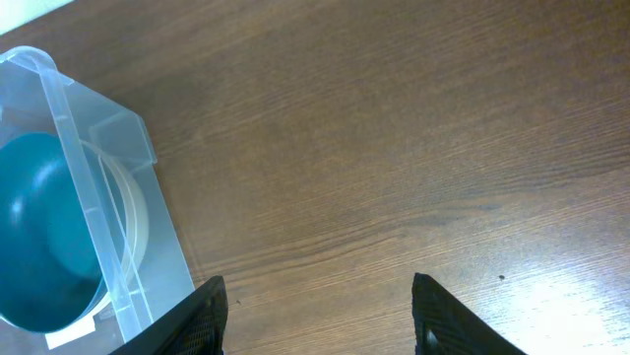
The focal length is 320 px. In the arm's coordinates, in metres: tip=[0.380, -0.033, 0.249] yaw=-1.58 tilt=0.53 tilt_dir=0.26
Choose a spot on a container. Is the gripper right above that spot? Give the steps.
Container: at (154, 260)
Spot straight below the gripper: (348, 228)
Offset right in the picture: about -0.205 m
Offset up in the picture: about -0.036 m
Picture right, in the arm's axes = (cos(yaw), sin(yaw)) = (cos(-1.58), sin(-1.58)) = (-0.009, -1.000)
Picture up, in the arm's axes = (-sin(yaw), cos(yaw)) = (1.000, -0.009)
Move = offset right * picture right + offset up * picture up = -0.205 * (-0.009, -1.000) + (-0.036) * (1.000, -0.009) = (-0.034, 0.205) m
Goal = tip + move = (0.380, -0.033) + (-0.034, 0.205) = (0.346, 0.172) m
Distance to move = sqrt((-0.034)^2 + 0.205^2) = 0.208 m
Lined up (within 0.02 m)? 0.208 >= 0.02, so no
